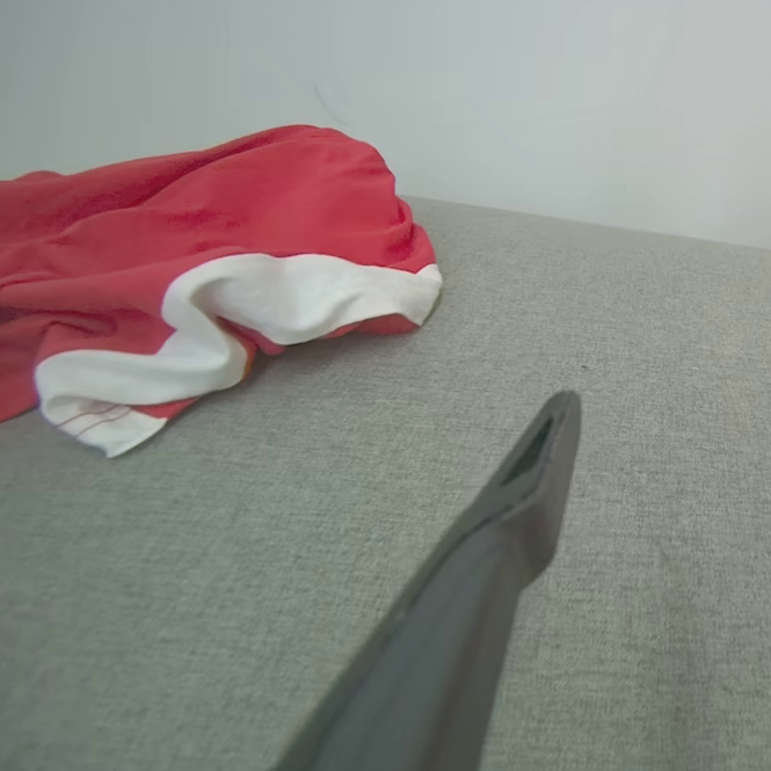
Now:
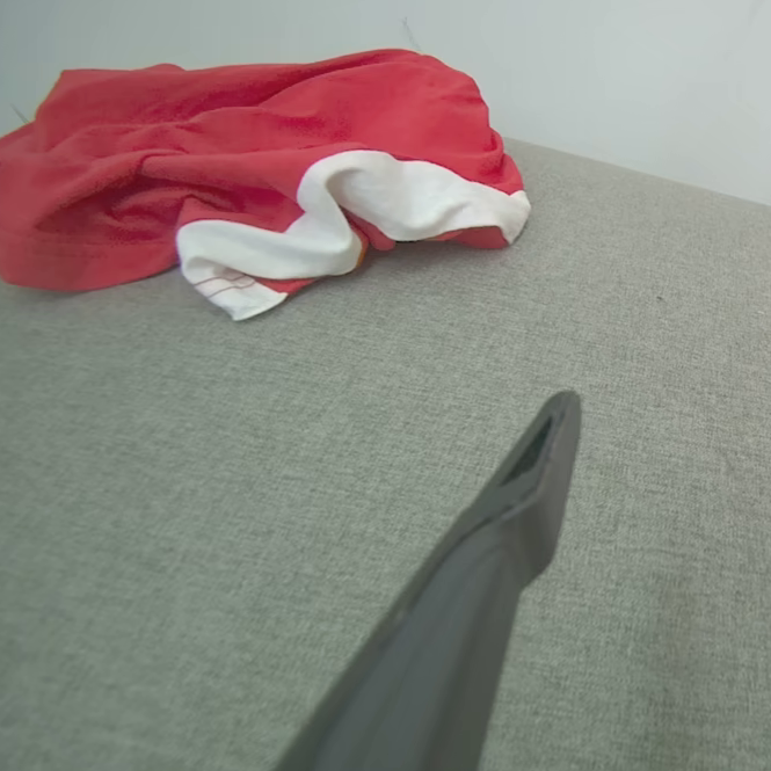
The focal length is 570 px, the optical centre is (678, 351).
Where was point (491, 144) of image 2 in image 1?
[398, 216]
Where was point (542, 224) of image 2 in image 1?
[457, 297]
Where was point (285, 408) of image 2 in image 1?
[161, 557]
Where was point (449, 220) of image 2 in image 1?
[340, 315]
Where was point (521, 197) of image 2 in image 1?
[430, 272]
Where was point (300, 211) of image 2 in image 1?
[171, 329]
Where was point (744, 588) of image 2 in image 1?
[685, 704]
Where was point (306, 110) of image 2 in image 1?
[195, 204]
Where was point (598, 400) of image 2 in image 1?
hidden
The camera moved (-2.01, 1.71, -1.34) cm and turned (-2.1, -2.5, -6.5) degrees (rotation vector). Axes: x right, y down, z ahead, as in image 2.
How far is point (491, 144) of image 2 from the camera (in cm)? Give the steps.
Match in image 1: (398, 216)
Lens distortion: small
With the camera's turn undone = (398, 216) rotated by (2.1, 2.5, 6.5) degrees = (443, 167)
Parallax in x = 443 - 491 = -48 px
Pixels from centre = 443 - 678 = -235 px
Depth = (focal length * move right - pixels from centre * move ahead) / parallax = (570 * (-2.01) - (-235) * (-1.34)) / (-48) = (-1145.7 - 314.9) / (-48) = -1460.6 / (-48) = 30.4 cm
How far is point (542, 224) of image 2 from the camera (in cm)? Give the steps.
Match in image 1: (457, 297)
Lens distortion: small
With the camera's turn undone = (457, 297) rotated by (2.1, 2.5, 6.5) degrees = (493, 254)
Parallax in x = 493 - 542 = -49 px
Pixels from centre = 493 - 678 = -185 px
Depth = (focal length * move right - pixels from centre * move ahead) / parallax = (570 * (-2.01) - (-185) * (-1.34)) / (-49) = (-1145.7 - 247.9) / (-49) = -1393.6 / (-49) = 28.4 cm
